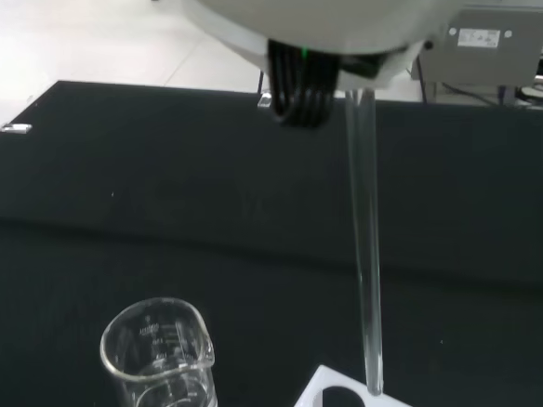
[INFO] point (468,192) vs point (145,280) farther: Point (468,192).
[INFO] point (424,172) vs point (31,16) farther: Point (31,16).
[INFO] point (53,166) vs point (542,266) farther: Point (53,166).
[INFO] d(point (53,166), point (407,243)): 44.1 cm.
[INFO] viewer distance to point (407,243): 57.1 cm.
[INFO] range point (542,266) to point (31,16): 322.7 cm.
